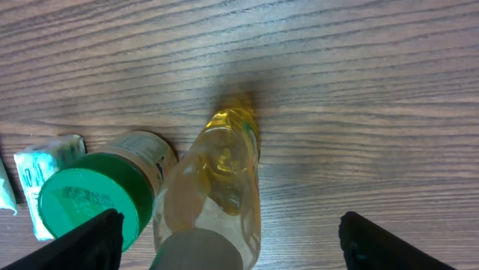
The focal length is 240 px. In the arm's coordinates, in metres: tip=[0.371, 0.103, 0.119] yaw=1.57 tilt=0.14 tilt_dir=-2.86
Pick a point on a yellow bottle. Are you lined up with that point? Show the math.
Yellow bottle: pixel (217, 180)
Where the gripper would land: (236, 222)
Error right in the picture ≈ -0.009 m
Error up in the picture ≈ 0.013 m
Picture right, in the arm's axes = (cos(yaw), sin(yaw)) = (cos(1.57), sin(1.57)) = (0.001, 1.000)
Picture up, in the arm's axes = (-sin(yaw), cos(yaw)) = (-1.000, 0.001)
Move = error right · picture right + error up · picture up = -0.009 · (0.001, 1.000) + 0.013 · (-1.000, 0.001) = (-0.013, -0.009) m
New position = tip + move = (0.371, 0.103) + (-0.013, -0.009) = (0.358, 0.094) m
Distance to move = √((-0.013)² + (-0.009)²) = 0.016 m
Lined up (within 0.02 m)? 0.016 < 0.02, so yes
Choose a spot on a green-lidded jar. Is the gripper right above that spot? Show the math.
Green-lidded jar: pixel (89, 202)
Where the gripper would land: (236, 222)
Error right in the picture ≈ -0.093 m
Error up in the picture ≈ -0.023 m, after correcting for the viewing angle (in raw pixels, the point is above the landing spot)
Picture right, in the arm's axes = (cos(yaw), sin(yaw)) = (cos(1.57), sin(1.57)) = (0.001, 1.000)
Picture up, in the arm's axes = (-sin(yaw), cos(yaw)) = (-1.000, 0.001)
Move = error right · picture right + error up · picture up = -0.093 · (0.001, 1.000) + (-0.023) · (-1.000, 0.001) = (0.023, -0.093) m
New position = tip + move = (0.371, 0.103) + (0.023, -0.093) = (0.394, 0.010) m
Distance to move = √(0.023² + (-0.093)²) = 0.096 m
Lined up (within 0.02 m)? 0.096 ≥ 0.02, so no
